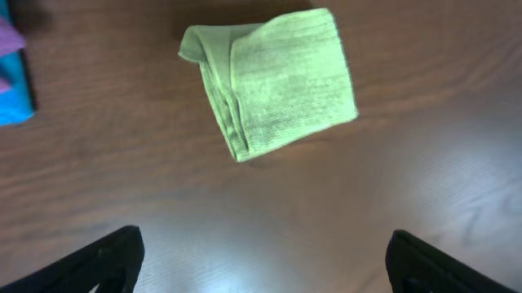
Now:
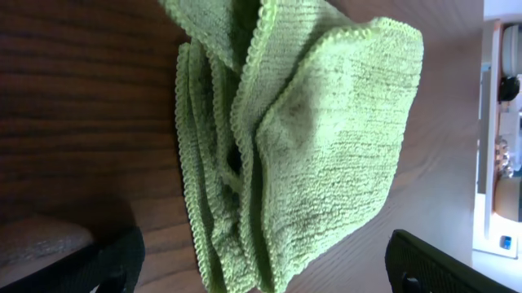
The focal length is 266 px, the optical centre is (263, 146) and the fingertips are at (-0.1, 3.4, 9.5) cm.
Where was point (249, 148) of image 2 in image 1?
[228, 97]
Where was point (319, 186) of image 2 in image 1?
[278, 108]
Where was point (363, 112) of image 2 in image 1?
[299, 63]
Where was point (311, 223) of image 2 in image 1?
[273, 126]
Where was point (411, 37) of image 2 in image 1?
[305, 16]
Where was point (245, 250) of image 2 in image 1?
[239, 138]
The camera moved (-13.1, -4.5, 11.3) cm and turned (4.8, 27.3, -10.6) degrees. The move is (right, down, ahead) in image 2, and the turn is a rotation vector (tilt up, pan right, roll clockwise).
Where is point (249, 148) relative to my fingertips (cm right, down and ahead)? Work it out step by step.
Match in image 1: (228, 97)
Lens distortion: small
Corrected for the turn = (228, 97) rotated by (-4.8, -27.3, 10.6) degrees = (91, 93)
Parallax in x = 91 − 249 = -158 px
Pixels from centre = 91 − 263 = -172 px
Depth = (focal length × move right − pixels from centre × move ahead) ÷ parallax = (266 × (-13.1) − (-172) × 11.3) ÷ (-158) = (-3484.6 − (-1943.6)) ÷ (-158) = -1541 ÷ (-158) = 9.8 cm
Right of the camera = (x − centre x) × depth ÷ focal length = (249 − 263) × 9.8 ÷ 266 = -0.5 cm
Down from the camera = (y − centre y) × depth ÷ focal length = (148 − 146) × 9.8 ÷ 266 = 0.1 cm
From the fingertips = (right, down, depth) − fingertips = (-0.5, 0.1, 9.8) − (-0.1, 3.4, 9.5) = (-0.4, -3.3, 0.3) cm
Between the fingers? no
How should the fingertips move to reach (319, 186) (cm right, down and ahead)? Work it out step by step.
Match in image 1: (278, 108)
Lens distortion: small
Corrected for the turn = (278, 108) rotated by (-4.8, -27.3, 10.6) degrees = (151, 120)
Parallax in x = 151 − 319 = -168 px
Pixels from centre = 151 − 263 = -112 px
Depth = (focal length × move right − pixels from centre × move ahead) ÷ parallax = (266 × (-13.1) − (-112) × 11.3) ÷ (-168) = (-3484.6 − (-1265.6)) ÷ (-168) = -2219 ÷ (-168) = 13.2 cm
Right of the camera = (x − centre x) × depth ÷ focal length = (319 − 263) × 13.2 ÷ 266 = 2.8 cm
Down from the camera = (y − centre y) × depth ÷ focal length = (186 − 146) × 13.2 ÷ 266 = 2.0 cm
From the fingertips = (right, down, depth) − fingertips = (2.8, 2.0, 13.2) − (-0.1, 3.4, 9.5) = (2.9, -1.4, 3.7) cm
Between the fingers? no
